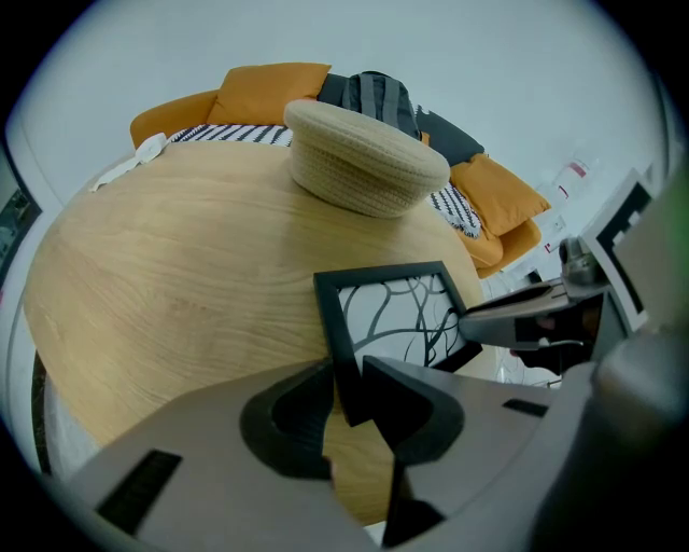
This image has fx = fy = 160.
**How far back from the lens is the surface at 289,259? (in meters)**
0.147m.

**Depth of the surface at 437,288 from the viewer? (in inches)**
5.8in.

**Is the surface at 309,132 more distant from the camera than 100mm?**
Yes.

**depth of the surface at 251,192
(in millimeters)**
178mm.

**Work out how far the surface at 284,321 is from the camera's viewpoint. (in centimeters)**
12.0cm.

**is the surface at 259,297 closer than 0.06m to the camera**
No.

